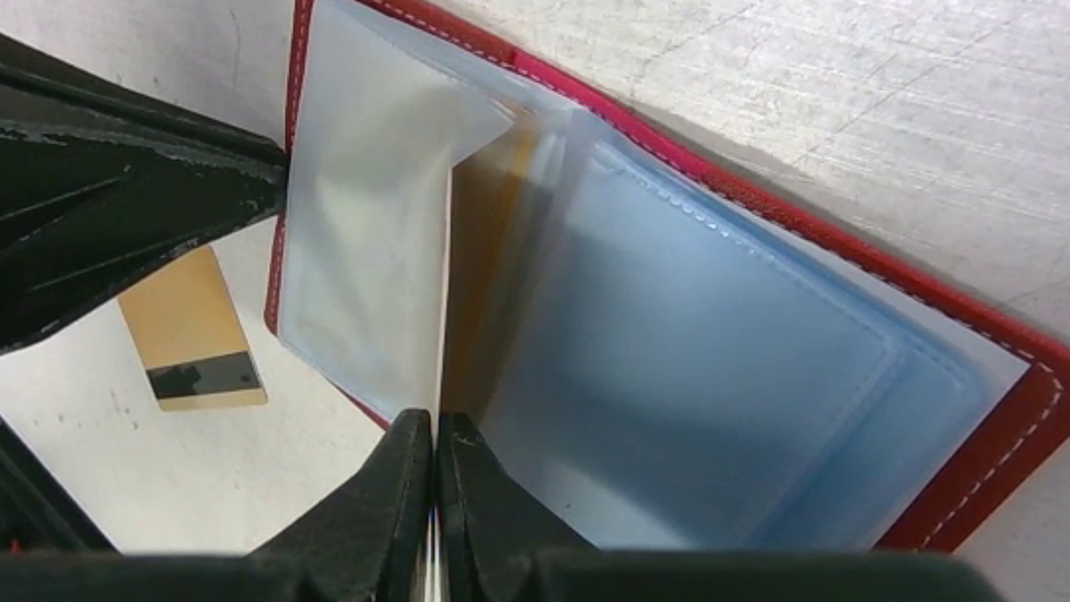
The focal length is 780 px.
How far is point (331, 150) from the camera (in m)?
0.173
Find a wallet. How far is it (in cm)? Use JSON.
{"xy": [699, 364], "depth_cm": 12.7}
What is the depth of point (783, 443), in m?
0.121
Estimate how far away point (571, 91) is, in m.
0.135
